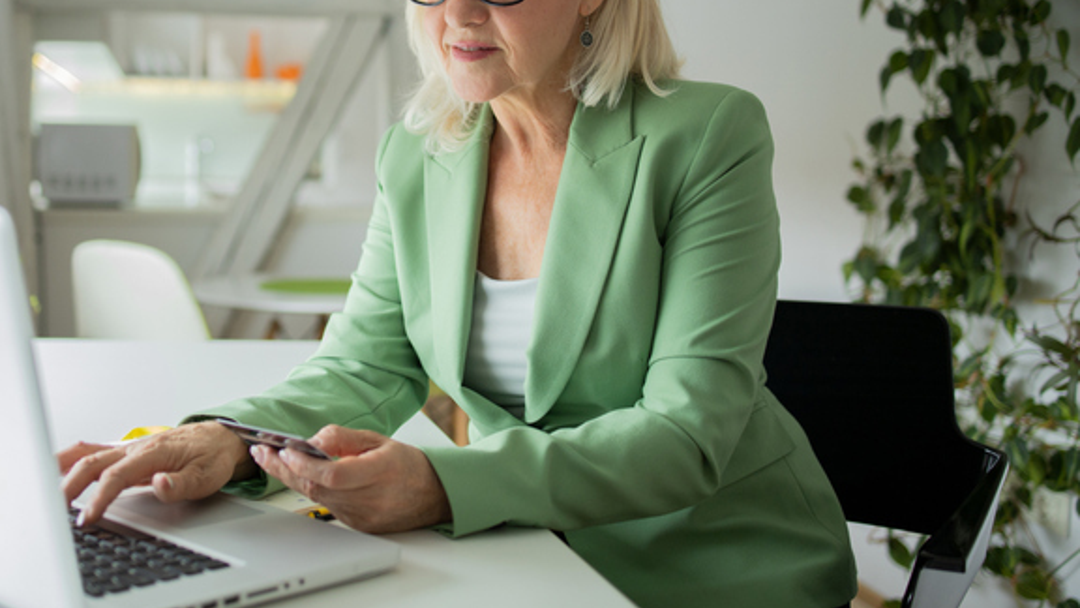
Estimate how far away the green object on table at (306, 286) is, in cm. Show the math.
Edge pixels: (261, 285), (350, 287)
Physical span ≈ 35.9 cm
Span in pixels = √((350 - 261)² + (287 - 285)²) = 89 px
Focal length ≈ 1020 px
Depth = focal length × physical span / span in pixels = 1020 × 35.9 / 89 = 411.4 cm
